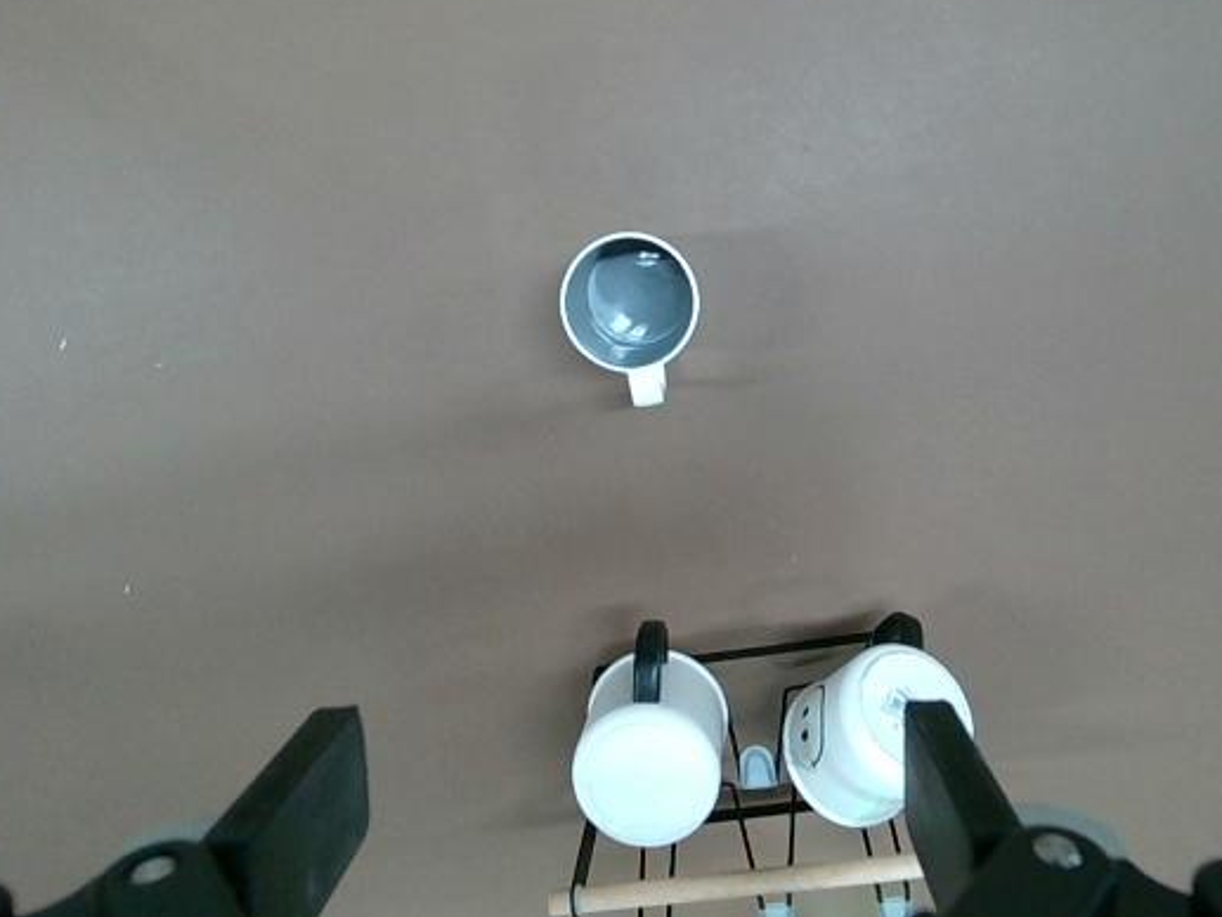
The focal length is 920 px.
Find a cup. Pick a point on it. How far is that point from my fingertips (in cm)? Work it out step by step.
Where the fingertips would meet: pixel (635, 719), depth ≈ 16.4 cm
Cup: pixel (646, 774), depth ≈ 52.2 cm
Ahead = object depth − fingertip depth = 52.2 − 16.4 = 35.8 cm
Right of the fingertips ≈ -1.8 cm
Down from the fingertips ≈ 16.2 cm
Straight-line distance = √(ahead² + right² + down²) = √(35.8² + (-1.8)² + 16.2²) = 39.3 cm
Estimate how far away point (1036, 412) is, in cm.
64.1
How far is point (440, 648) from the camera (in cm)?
68.1
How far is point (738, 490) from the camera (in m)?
0.66
